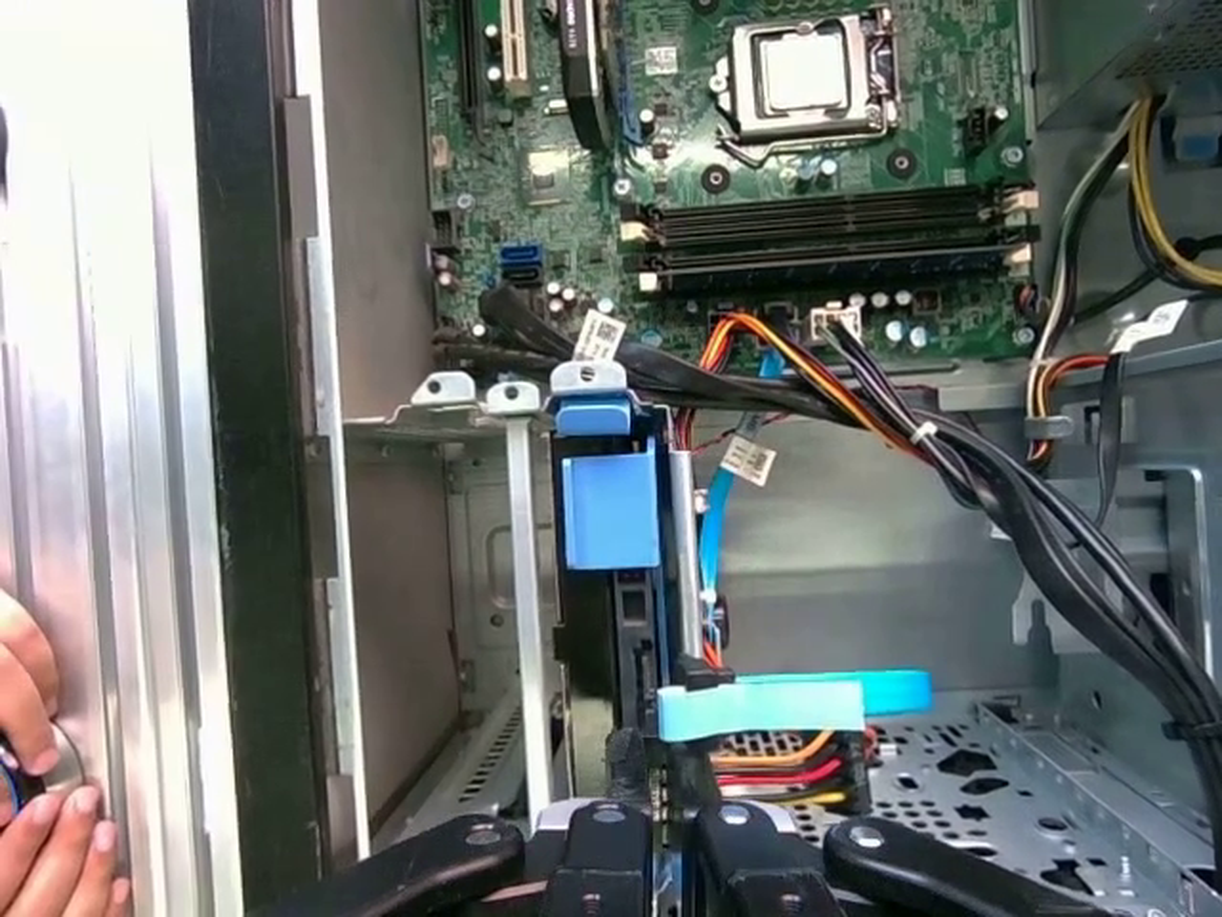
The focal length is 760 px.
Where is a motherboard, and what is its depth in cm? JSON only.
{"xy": [655, 163], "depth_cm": 31.2}
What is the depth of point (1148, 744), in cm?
25.1
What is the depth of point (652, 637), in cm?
18.0
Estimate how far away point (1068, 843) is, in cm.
21.6
